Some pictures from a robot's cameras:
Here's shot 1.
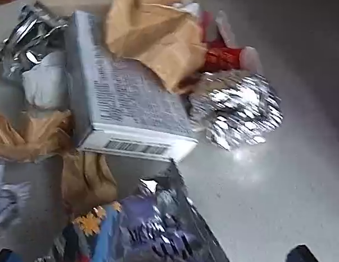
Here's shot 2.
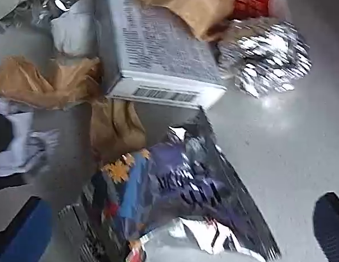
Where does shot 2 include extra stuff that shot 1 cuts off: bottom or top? bottom
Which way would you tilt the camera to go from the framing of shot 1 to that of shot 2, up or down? down
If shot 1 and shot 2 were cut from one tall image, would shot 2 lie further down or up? down
